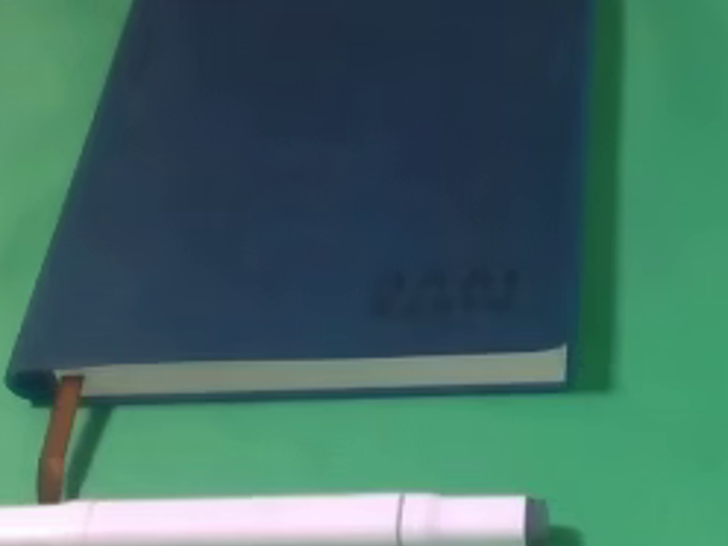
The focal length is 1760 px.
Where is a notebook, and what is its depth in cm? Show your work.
Position in the image: (324, 198)
Edge pixels: (80, 158), (585, 145)
Size in the image = √((585 − 80)² + (158 − 145)²) = 505 px
Physical size ≈ 15.8 cm
Depth = focal length × physical size ÷ size in the image = 1760 × 15.8 ÷ 505 = 55.1 cm
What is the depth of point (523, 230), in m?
0.51
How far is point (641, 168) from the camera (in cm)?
55.6
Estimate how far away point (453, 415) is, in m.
0.49
